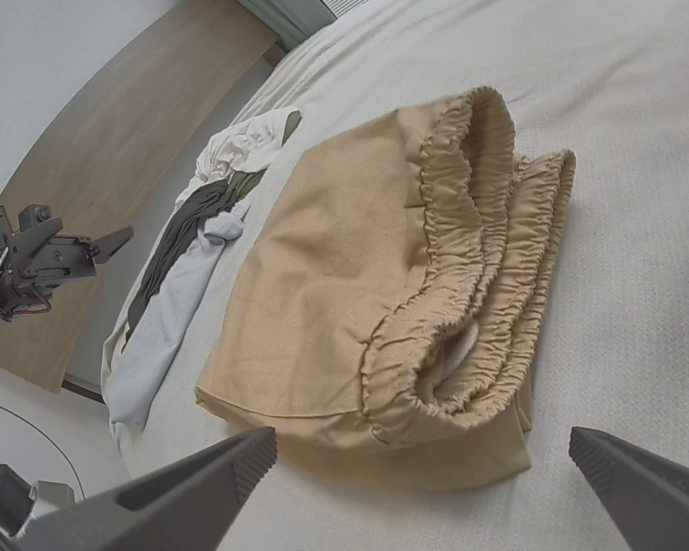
Checking the surface at (259, 518) against the surface at (340, 121), the one with less depth is the surface at (259, 518).
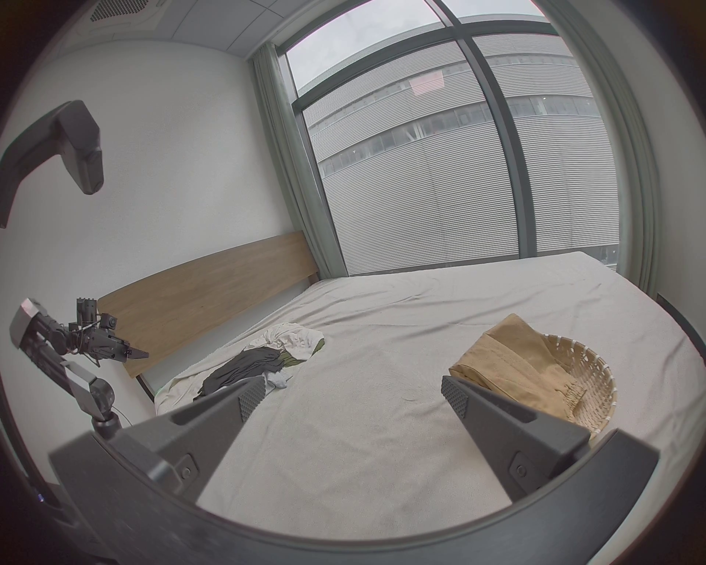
Checking the surface at (308, 258) against the surface at (414, 240), the one with less depth is the surface at (414, 240).
